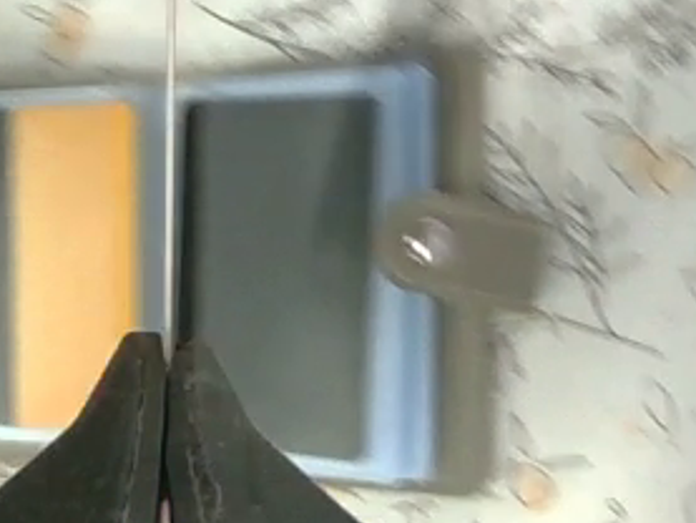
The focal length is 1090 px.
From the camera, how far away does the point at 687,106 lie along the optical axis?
0.244m

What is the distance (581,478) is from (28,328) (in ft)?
0.466

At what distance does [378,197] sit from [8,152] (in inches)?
4.00

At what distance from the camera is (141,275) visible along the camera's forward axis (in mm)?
274

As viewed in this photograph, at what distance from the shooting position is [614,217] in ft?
0.820

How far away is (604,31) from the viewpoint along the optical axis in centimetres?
24.9

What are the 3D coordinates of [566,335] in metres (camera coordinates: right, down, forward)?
(0.047, 0.016, 0.254)

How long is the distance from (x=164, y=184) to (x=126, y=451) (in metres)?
0.181

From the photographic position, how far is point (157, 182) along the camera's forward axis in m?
0.273

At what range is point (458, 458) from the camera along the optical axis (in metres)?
0.256

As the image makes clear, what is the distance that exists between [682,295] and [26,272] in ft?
0.524

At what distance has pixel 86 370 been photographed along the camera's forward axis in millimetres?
279

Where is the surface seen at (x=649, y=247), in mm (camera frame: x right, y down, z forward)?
(64, -3, 248)

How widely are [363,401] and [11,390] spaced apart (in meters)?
0.098

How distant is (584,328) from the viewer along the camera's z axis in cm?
25.3

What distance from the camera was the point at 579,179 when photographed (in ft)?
0.826

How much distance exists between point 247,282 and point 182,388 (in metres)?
0.148

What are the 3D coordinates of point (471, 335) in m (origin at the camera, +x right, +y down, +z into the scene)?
(0.027, 0.017, 0.260)
